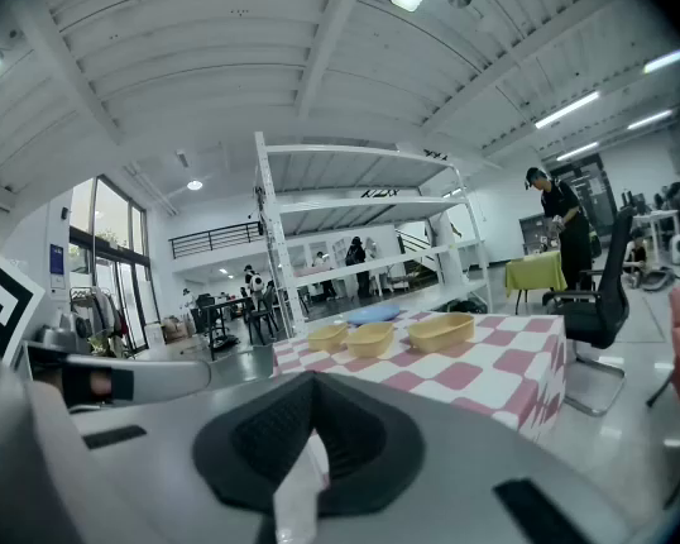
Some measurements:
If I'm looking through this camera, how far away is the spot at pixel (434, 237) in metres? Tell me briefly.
About 2.33 metres.
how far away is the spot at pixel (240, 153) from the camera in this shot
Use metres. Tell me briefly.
Looks like 4.00 metres.
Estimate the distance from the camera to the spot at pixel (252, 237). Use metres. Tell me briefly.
5.69 metres.
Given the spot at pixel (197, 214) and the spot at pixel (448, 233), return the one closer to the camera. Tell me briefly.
The spot at pixel (448, 233).
